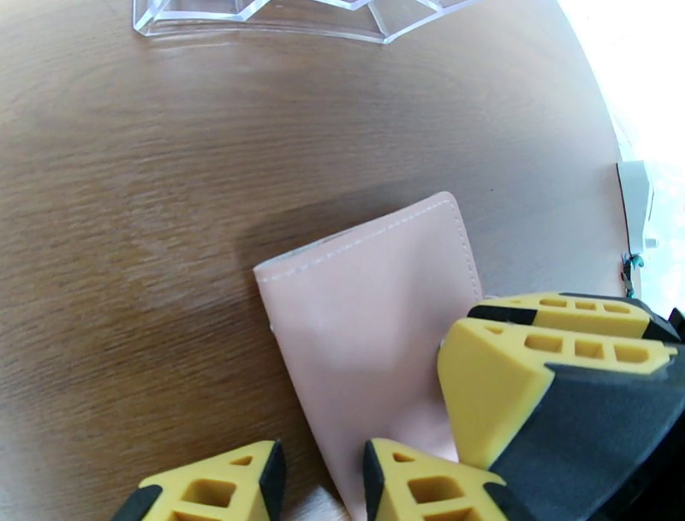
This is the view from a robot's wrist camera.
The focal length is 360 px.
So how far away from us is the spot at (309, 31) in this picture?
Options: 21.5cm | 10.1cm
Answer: 10.1cm
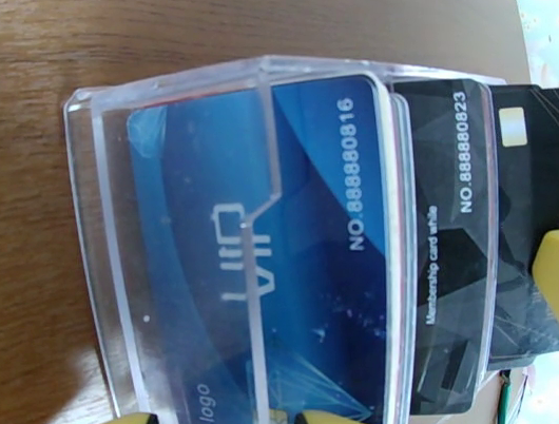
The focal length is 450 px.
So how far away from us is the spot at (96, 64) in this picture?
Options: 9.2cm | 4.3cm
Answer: 9.2cm
